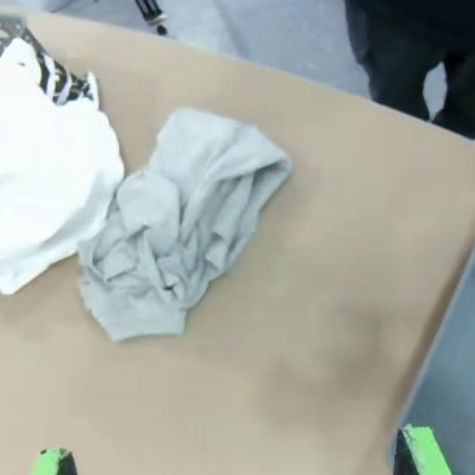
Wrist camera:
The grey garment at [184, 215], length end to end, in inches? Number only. 10.4
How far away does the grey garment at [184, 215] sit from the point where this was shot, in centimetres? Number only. 55.8
